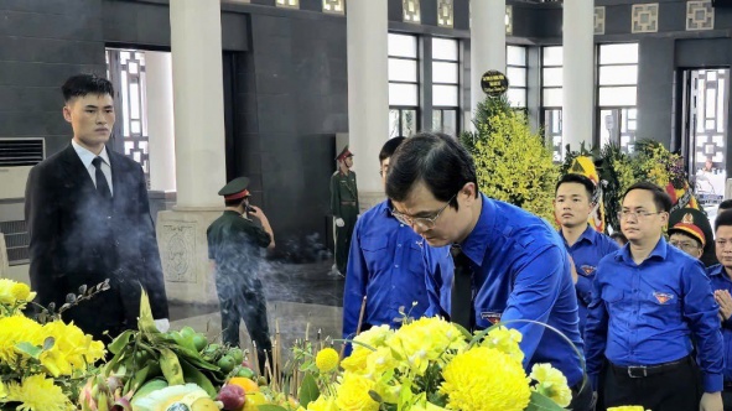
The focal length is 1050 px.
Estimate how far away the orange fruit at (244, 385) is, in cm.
212.7
